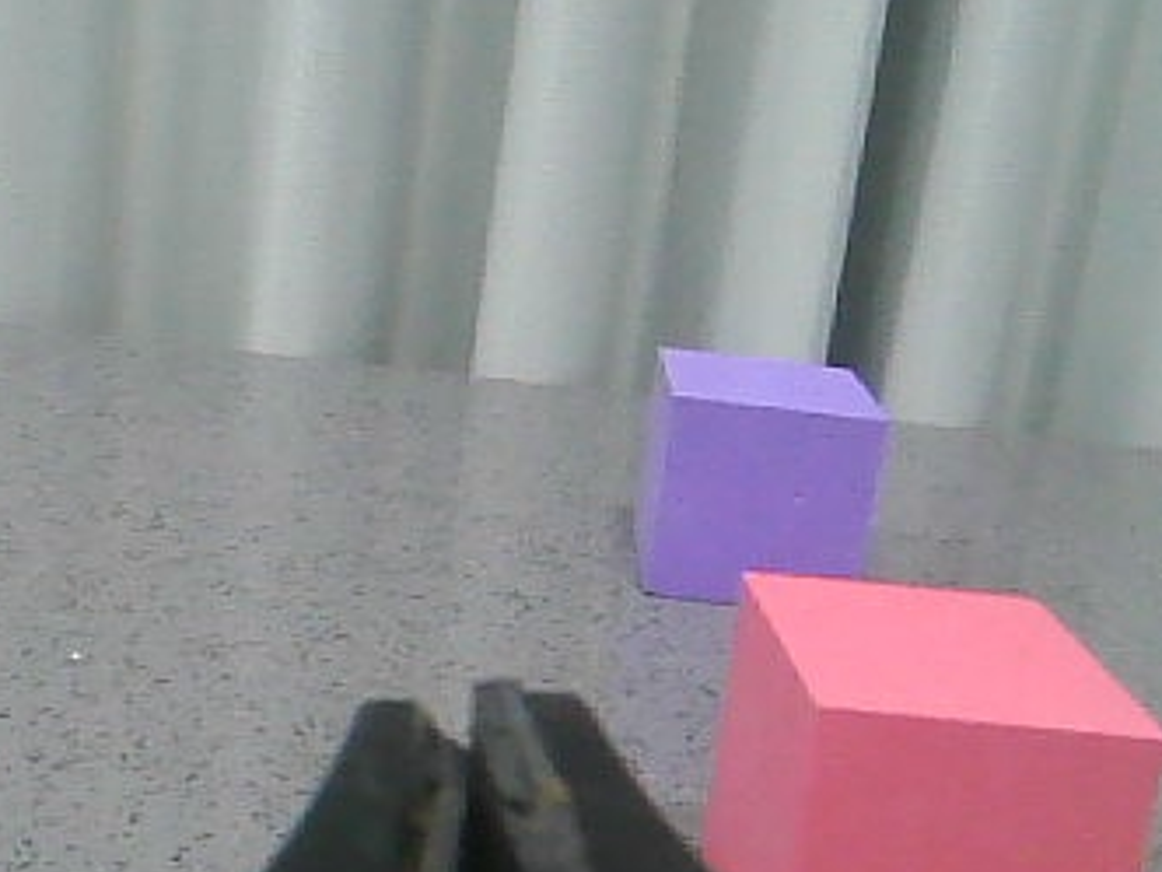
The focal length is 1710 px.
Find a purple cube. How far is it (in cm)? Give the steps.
Location: (761, 474)
Edge pixels: (646, 469), (876, 495)
Apparent size = √((876 - 646)² + (495 - 469)²) = 231 px
True size ≈ 6.4 cm
Distance from the camera = focal length × true size / apparent size = 1710 × 6.4 / 231 = 47.4 cm
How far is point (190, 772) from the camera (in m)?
0.362
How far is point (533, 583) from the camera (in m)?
0.491
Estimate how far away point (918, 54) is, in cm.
71.0
